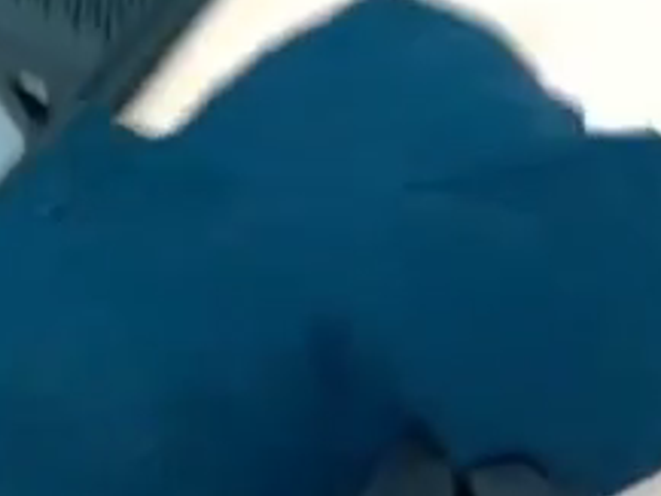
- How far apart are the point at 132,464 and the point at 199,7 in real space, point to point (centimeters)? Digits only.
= 40.5
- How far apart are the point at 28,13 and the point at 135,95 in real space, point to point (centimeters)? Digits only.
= 38.9
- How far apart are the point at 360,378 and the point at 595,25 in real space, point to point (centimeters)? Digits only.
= 41.3
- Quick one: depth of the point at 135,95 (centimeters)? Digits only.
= 48.2
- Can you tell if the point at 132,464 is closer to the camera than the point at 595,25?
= yes
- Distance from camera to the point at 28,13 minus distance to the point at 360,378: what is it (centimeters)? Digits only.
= 70.3
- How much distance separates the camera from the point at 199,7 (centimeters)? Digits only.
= 49.9
